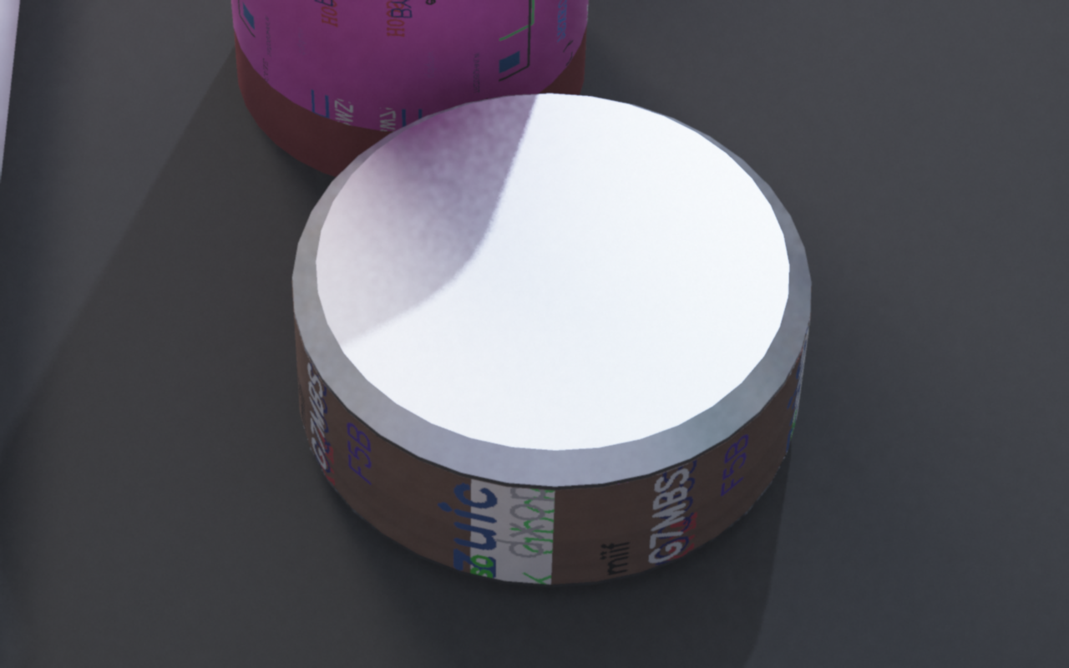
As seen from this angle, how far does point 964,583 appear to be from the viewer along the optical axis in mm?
511

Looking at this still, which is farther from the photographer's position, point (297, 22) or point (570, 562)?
point (297, 22)

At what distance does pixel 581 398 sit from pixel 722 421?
0.022 metres

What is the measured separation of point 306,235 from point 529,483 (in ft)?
0.204

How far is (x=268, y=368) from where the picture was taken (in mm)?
538

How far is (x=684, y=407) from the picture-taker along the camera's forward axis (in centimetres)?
48.9

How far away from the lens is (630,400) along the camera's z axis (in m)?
0.490

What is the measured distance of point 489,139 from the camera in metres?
0.525

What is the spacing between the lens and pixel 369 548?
0.513m

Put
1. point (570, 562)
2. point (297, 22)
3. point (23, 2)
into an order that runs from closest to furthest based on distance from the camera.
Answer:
point (570, 562), point (297, 22), point (23, 2)

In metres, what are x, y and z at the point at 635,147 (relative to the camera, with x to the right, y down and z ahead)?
(0.017, -0.031, 0.525)

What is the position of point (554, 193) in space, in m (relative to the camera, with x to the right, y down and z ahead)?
(0.003, -0.023, 0.518)

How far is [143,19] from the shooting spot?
0.592 m

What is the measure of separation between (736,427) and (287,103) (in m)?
0.117

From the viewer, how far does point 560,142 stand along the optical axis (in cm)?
52.5

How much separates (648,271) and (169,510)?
0.089 metres

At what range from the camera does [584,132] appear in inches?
20.74

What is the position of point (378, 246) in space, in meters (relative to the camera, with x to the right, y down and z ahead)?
(-0.025, -0.014, 0.509)

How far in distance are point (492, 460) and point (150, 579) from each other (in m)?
0.064

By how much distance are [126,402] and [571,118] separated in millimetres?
90

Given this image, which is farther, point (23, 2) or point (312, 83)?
point (23, 2)

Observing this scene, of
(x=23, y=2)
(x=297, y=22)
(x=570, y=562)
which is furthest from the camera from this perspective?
(x=23, y=2)

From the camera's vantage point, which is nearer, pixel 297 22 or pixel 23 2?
pixel 297 22
